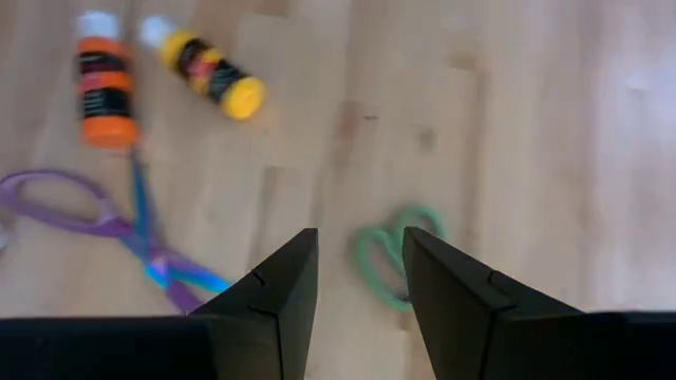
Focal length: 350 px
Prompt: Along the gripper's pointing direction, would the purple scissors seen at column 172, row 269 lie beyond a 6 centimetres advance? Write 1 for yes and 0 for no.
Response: 1

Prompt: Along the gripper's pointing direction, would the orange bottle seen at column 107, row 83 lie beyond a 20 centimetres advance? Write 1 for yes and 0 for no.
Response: 0

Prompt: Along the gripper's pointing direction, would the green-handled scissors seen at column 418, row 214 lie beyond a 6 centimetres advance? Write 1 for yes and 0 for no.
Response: 1

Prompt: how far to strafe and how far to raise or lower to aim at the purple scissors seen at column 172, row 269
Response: 13.4 centimetres to the left and 9.2 centimetres down.

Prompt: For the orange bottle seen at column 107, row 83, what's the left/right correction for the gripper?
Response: 17.6 centimetres to the left, more or less.

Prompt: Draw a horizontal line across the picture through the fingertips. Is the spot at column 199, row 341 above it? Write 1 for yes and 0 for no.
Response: 0.

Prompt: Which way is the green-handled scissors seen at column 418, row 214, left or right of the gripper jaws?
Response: Should be right.

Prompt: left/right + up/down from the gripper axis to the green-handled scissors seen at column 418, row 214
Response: You'd move 5.4 centimetres to the right and 6.1 centimetres down.

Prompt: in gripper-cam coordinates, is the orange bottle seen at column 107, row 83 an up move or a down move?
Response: Looks like up.

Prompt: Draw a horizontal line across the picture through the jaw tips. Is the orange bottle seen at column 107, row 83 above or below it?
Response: The orange bottle seen at column 107, row 83 appears above the jaw tips in the picture.

